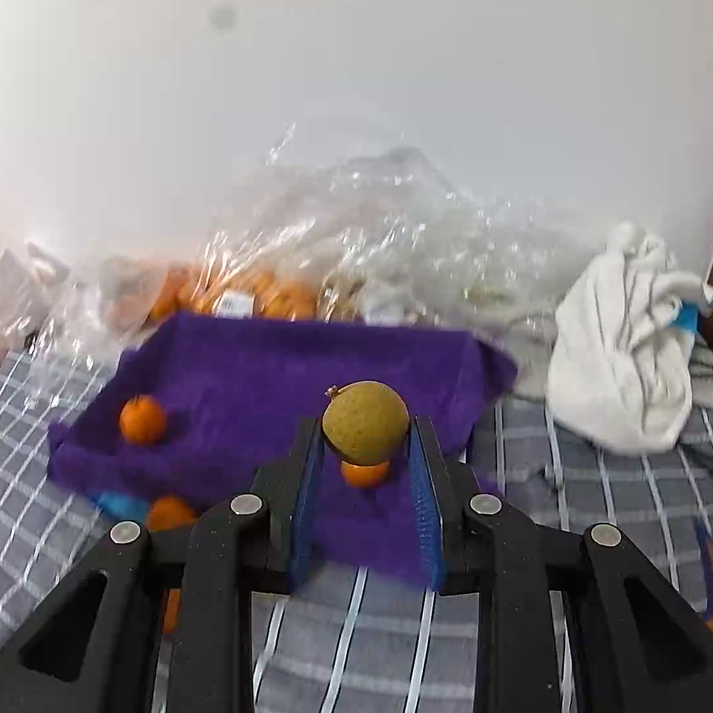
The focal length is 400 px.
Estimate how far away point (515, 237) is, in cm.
40.5
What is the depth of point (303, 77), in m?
0.38
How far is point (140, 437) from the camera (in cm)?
28.9
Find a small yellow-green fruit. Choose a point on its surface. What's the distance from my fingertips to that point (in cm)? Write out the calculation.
Where the fingertips would meet: at (368, 436), depth ~ 12.9 cm
Small yellow-green fruit: at (366, 416), depth ~ 11.5 cm
Ahead = object depth - fingertip depth = 11.5 - 12.9 = -1.4 cm
Right of the fingertips ~ -0.1 cm
Down from the fingertips ~ -1.0 cm
Total distance = sqrt(ahead**2 + right**2 + down**2) = sqrt((-1.4)**2 + (-0.1)**2 + (-1.0)**2) = 1.7 cm
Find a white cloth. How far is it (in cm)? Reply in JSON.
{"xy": [619, 378], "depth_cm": 24.7}
